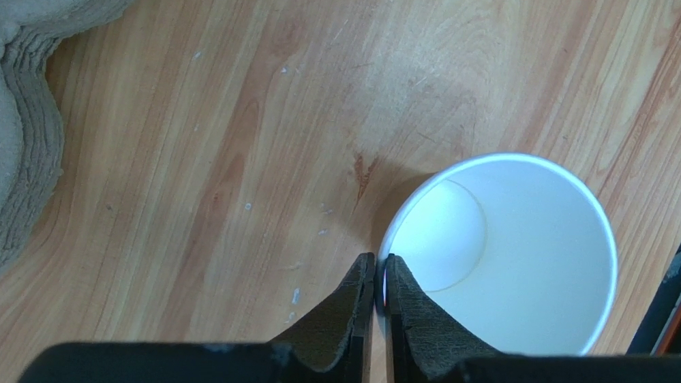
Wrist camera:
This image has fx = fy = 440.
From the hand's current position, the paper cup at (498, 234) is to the right.
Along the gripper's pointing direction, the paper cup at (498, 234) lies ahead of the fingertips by 4.2 cm.
